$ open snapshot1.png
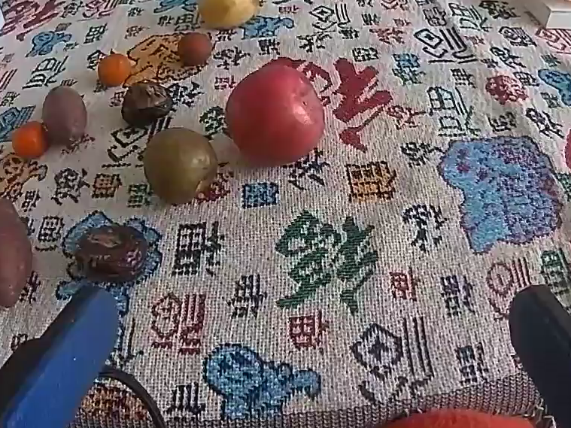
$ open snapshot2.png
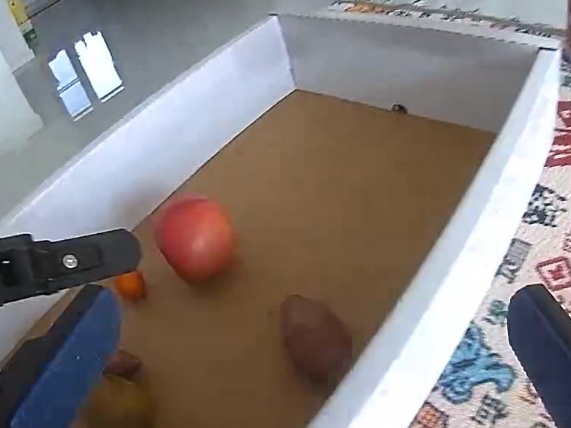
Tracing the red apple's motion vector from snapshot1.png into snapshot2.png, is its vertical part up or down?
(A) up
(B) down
(B)
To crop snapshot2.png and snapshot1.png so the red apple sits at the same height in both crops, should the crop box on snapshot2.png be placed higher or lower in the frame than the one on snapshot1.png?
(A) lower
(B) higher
(A)
